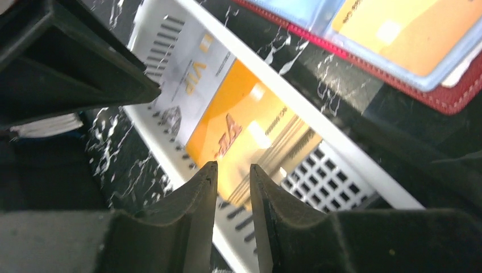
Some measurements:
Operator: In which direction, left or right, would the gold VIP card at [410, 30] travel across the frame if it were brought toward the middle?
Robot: left
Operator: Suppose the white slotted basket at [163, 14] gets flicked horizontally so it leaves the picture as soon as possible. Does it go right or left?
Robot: left
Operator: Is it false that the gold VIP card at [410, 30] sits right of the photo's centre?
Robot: no
